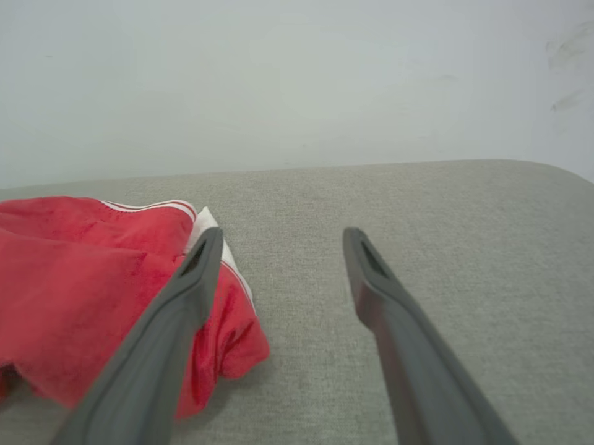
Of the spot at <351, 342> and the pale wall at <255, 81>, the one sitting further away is the pale wall at <255, 81>.
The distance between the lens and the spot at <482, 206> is 0.297 metres.
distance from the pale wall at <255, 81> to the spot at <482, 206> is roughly 0.380 metres
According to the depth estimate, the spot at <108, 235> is 0.193 metres from the camera.
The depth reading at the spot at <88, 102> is 0.503 metres.
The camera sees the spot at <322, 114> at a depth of 0.520 metres.
